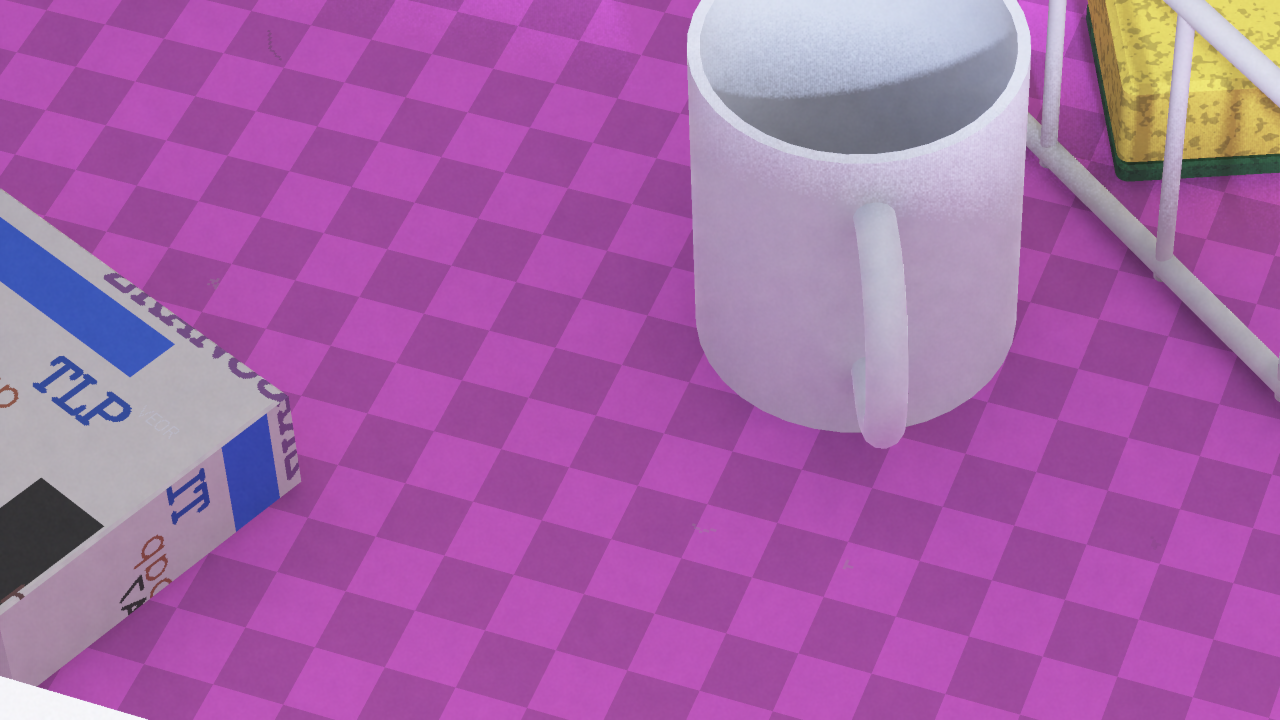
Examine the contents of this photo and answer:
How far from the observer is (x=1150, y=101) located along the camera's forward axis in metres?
0.972

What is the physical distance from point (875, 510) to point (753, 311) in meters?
0.056

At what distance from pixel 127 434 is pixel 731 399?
5.90 inches

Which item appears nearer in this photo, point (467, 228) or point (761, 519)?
point (761, 519)

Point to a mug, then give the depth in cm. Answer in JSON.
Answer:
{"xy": [857, 219], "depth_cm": 87.9}

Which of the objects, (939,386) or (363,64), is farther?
(363,64)

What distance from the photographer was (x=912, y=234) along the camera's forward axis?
0.890 meters

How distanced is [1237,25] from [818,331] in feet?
0.500

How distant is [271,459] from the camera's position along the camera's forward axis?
36.16 inches

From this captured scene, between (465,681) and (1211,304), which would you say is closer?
(465,681)

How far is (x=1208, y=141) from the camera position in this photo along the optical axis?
0.984 metres

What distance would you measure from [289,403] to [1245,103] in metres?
0.256

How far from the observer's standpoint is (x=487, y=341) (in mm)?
964

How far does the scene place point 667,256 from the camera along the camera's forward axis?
982 mm

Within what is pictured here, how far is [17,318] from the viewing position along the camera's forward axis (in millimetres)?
930

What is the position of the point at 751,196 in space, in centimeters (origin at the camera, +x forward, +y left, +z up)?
(89.2, -2.6, 3.8)

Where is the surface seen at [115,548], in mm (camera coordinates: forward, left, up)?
(889, 121, -44)

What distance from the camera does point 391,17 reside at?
1.046m
